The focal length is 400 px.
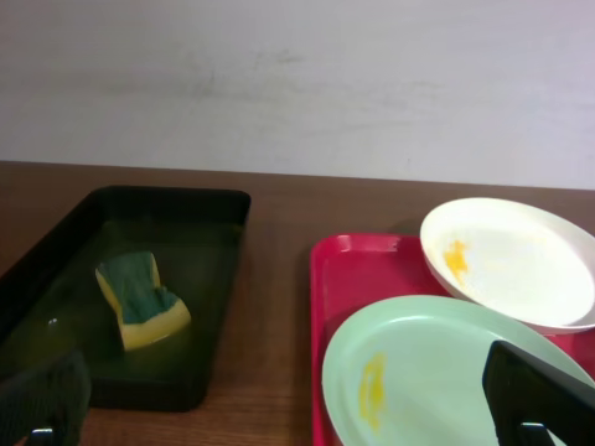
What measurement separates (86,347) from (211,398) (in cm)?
11.2

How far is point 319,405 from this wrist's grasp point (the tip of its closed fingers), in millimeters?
199

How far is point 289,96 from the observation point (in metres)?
0.574

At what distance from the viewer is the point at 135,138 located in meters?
0.614

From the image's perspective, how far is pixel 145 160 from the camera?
24.89 inches

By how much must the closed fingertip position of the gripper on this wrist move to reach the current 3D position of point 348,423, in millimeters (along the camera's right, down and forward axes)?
(36, 96, 165)

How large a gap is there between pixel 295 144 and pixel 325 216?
0.149 m

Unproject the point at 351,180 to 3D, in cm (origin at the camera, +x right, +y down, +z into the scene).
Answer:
(8.2, -6.6, 62.0)

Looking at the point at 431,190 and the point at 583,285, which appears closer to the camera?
the point at 583,285

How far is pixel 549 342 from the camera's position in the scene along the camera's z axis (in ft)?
1.028

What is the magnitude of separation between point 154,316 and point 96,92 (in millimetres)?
425

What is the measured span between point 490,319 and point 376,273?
0.114 meters

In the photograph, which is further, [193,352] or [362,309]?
[362,309]

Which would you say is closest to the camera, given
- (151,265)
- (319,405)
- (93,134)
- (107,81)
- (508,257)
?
(319,405)

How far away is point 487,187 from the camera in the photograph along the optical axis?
0.615 meters

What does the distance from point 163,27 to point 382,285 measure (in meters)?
0.441

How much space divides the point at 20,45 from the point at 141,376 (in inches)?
20.68

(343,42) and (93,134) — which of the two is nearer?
(343,42)

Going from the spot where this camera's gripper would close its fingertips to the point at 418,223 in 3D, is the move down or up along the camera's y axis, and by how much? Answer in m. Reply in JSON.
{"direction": "up", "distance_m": 0.033}

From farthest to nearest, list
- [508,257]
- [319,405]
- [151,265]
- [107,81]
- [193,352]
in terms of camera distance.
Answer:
[107,81]
[508,257]
[151,265]
[193,352]
[319,405]

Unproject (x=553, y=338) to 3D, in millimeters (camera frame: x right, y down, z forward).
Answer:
(217, 98, 342)

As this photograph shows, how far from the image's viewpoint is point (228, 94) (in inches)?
22.68

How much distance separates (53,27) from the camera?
0.540 meters

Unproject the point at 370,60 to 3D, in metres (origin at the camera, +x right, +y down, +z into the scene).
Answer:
(0.098, -0.221, 0.546)

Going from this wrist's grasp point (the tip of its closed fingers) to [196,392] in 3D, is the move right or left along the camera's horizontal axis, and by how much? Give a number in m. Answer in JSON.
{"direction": "left", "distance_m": 0.064}

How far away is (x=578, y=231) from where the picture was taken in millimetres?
431

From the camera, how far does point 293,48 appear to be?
0.543 meters
